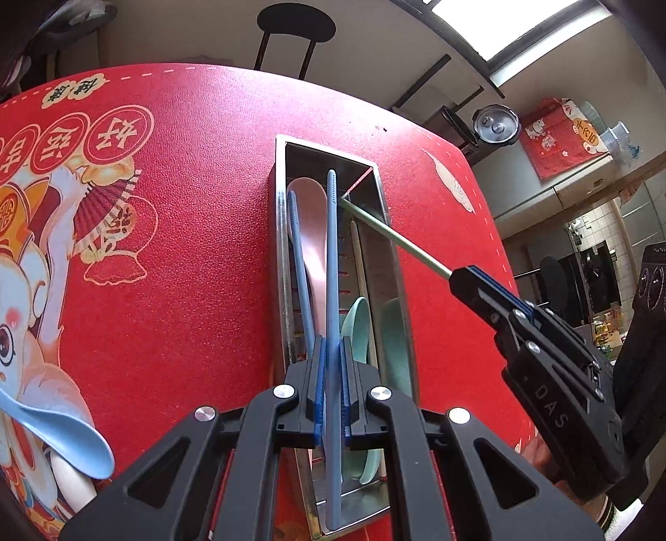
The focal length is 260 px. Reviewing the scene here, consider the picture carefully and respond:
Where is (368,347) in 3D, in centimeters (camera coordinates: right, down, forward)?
(2.9, 5.5, 19.4)

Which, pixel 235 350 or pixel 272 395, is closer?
pixel 272 395

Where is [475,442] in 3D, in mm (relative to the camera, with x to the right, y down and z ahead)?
(42, 48, 54)

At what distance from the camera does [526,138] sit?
3.595 ft

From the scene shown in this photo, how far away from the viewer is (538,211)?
4.098ft

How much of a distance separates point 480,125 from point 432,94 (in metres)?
0.31

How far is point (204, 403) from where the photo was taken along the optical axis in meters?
0.13

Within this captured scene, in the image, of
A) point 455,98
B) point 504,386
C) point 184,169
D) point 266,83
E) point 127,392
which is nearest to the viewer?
point 127,392

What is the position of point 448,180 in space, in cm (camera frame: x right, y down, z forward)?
(20.0, -16.4, 38.2)

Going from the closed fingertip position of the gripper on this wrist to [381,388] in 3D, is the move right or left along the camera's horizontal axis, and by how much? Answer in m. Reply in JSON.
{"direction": "right", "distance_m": 0.018}

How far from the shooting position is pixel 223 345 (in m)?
0.15

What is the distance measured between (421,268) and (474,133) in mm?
1309

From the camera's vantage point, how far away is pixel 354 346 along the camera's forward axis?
0.583 feet

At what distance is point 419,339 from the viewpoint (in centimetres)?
23.5

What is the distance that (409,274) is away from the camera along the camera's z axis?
0.836ft

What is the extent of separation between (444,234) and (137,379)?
0.36m

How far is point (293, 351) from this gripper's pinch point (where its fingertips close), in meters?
0.02

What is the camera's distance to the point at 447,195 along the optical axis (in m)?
0.36

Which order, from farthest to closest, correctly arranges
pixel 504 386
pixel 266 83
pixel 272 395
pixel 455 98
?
pixel 455 98
pixel 504 386
pixel 266 83
pixel 272 395

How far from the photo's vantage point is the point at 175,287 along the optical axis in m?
0.14

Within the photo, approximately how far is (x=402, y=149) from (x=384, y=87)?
3.269 ft

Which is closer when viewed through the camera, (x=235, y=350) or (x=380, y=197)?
(x=235, y=350)

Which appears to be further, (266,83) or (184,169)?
(266,83)

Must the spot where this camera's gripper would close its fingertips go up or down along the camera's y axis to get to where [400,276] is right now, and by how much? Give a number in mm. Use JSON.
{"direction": "up", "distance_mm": 36}

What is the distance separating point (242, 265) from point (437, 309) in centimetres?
20.4

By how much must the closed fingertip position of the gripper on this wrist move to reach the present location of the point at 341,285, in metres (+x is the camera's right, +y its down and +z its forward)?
(0.008, -0.028, 0.076)

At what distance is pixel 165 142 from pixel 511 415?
22.42 inches
